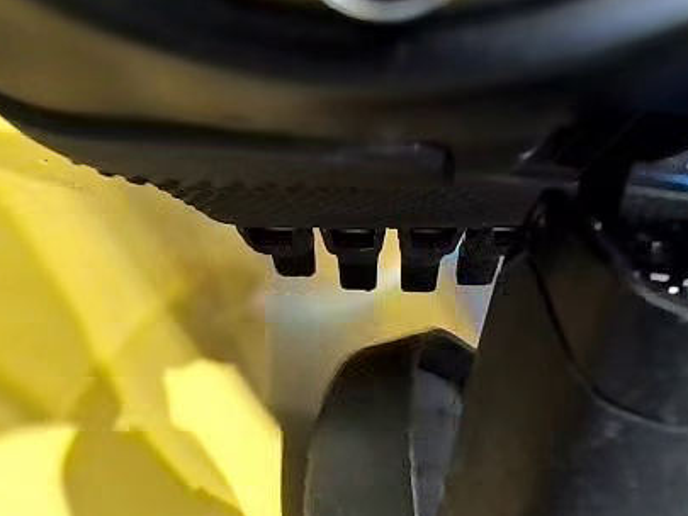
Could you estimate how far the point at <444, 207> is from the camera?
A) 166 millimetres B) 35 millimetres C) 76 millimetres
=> C
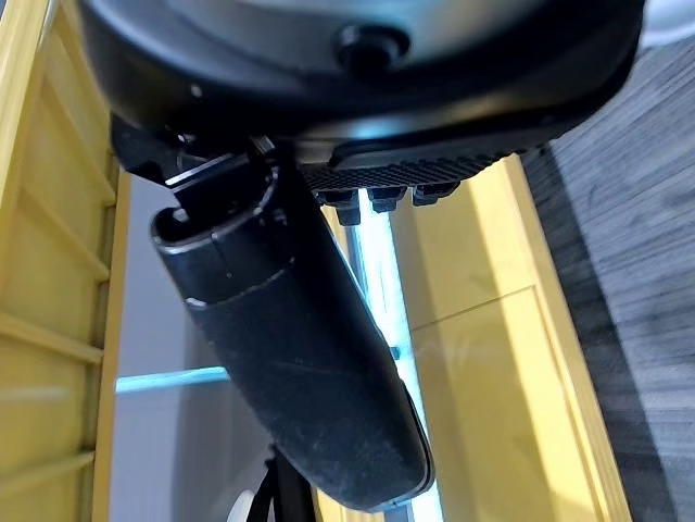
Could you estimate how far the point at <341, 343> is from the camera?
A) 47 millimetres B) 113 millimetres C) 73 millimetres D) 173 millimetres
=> C
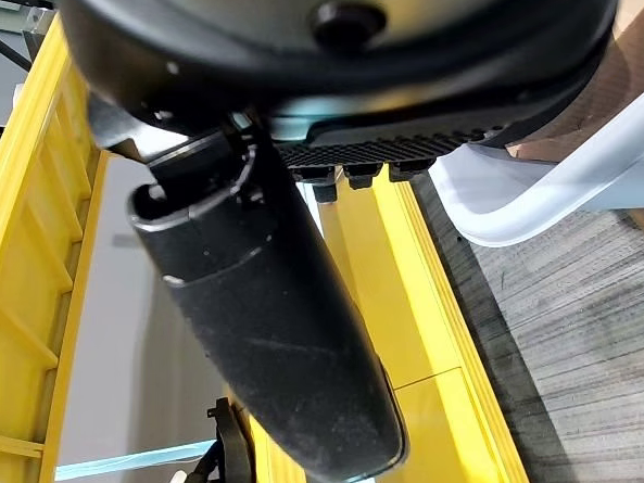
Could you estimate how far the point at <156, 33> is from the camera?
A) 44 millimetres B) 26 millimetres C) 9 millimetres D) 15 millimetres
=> A
